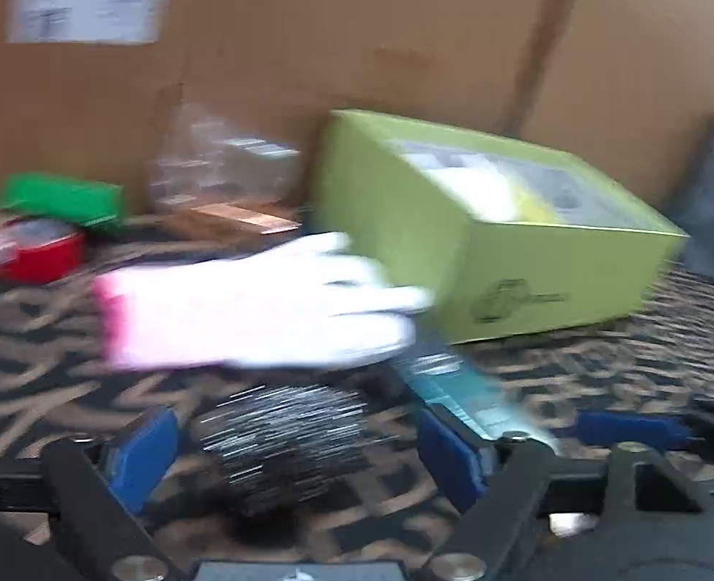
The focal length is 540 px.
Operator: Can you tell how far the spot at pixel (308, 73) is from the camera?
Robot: About 34.8 centimetres
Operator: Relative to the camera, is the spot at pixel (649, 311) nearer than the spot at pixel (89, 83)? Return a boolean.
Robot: False
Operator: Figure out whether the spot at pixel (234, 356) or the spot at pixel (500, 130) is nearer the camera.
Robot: The spot at pixel (234, 356)
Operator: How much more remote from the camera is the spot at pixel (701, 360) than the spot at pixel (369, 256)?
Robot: About 12.9 centimetres
